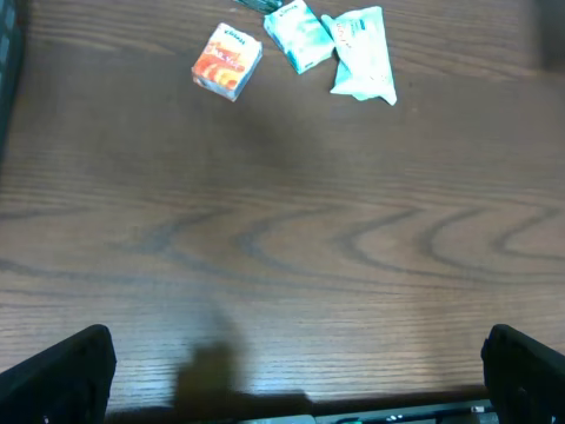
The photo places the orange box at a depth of 42.1 cm.
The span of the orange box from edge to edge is 5.5 cm.
